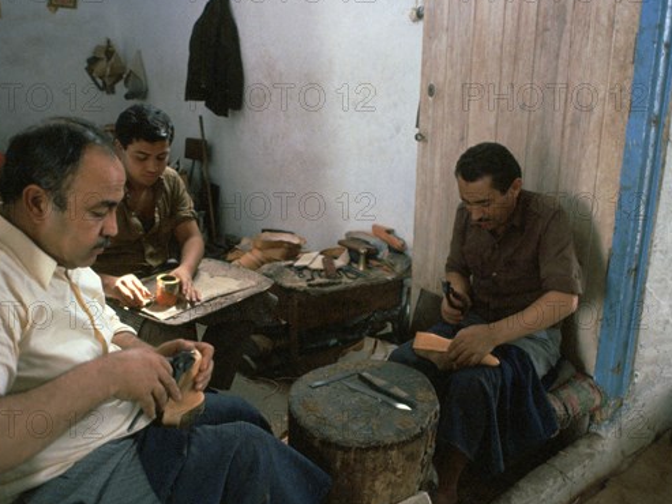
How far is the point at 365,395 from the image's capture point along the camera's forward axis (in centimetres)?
229

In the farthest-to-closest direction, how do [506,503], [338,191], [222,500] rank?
[338,191], [506,503], [222,500]

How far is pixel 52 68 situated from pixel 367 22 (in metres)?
4.60

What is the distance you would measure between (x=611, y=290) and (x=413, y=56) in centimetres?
230

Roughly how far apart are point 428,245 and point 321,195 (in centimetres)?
190

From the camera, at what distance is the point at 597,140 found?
274cm

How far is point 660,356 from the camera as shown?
10.6 feet

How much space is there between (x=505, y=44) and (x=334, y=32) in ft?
7.20

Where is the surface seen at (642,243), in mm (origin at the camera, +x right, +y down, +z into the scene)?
(1412, -41, 2797)

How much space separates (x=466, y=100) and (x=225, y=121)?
3.62 m

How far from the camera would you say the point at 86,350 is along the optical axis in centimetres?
168

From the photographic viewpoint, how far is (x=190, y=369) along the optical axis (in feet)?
6.09

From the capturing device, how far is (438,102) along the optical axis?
3434 mm

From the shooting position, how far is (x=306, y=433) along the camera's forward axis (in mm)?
2108

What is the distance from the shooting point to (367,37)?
4.65 m

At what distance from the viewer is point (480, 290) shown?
3.05 m

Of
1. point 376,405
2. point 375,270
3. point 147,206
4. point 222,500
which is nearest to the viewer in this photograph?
point 222,500

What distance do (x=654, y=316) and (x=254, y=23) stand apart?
428 centimetres

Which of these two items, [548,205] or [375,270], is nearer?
[548,205]

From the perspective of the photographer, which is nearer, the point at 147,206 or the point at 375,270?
the point at 147,206

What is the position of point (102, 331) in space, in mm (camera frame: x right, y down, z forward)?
(-765, 261, 1954)

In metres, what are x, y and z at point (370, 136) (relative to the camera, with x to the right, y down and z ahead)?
(0.27, -0.92, 4.81)

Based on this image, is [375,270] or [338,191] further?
[338,191]
